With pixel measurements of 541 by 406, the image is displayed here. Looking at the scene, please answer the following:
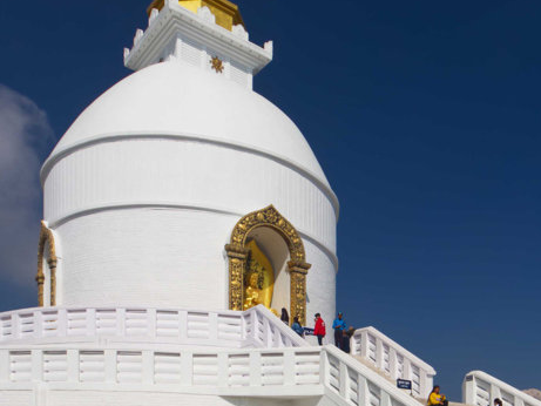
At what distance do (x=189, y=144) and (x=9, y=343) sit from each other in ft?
24.8

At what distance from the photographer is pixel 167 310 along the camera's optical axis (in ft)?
66.8

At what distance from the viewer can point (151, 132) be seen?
24.4 m

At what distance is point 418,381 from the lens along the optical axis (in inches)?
859

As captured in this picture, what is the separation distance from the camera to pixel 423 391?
21420 millimetres

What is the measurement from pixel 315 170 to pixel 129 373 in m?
11.0

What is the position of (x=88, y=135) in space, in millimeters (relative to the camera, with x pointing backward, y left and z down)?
(-25492, 5381, -1995)

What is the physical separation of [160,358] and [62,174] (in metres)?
9.82

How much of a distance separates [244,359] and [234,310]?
396 centimetres

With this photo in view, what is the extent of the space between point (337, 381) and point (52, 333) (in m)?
7.18

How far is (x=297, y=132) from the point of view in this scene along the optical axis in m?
27.8

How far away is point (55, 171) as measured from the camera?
87.2 ft

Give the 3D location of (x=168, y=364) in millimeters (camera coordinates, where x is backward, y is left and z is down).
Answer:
(-18211, 2215, 3559)

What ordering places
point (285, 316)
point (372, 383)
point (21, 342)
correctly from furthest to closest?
point (285, 316)
point (21, 342)
point (372, 383)

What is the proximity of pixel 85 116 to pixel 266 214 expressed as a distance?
698 centimetres

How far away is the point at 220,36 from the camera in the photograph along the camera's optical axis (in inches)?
1210

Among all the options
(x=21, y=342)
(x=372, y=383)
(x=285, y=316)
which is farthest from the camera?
(x=285, y=316)

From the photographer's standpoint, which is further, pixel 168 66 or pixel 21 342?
pixel 168 66

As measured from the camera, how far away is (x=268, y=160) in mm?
25074

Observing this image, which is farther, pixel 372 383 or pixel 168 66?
pixel 168 66

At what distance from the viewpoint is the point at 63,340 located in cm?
1986

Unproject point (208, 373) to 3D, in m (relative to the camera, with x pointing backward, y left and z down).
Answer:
(-18.40, 1.37, 3.82)

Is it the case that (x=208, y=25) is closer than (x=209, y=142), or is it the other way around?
(x=209, y=142)
